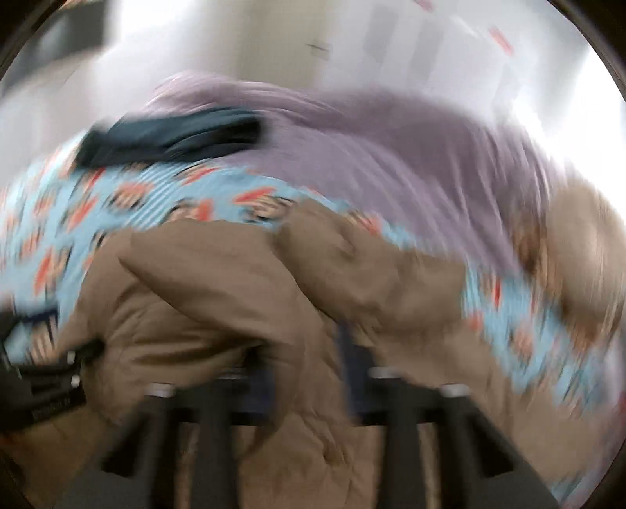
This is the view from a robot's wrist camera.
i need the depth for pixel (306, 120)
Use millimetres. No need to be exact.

572 millimeters

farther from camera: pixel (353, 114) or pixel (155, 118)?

pixel (353, 114)

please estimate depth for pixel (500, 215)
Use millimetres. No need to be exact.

485 millimeters

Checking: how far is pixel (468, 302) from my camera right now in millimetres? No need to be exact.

321 millimeters

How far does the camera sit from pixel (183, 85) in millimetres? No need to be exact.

539 millimeters

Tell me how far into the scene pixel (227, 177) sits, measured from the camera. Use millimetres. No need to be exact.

331 millimeters

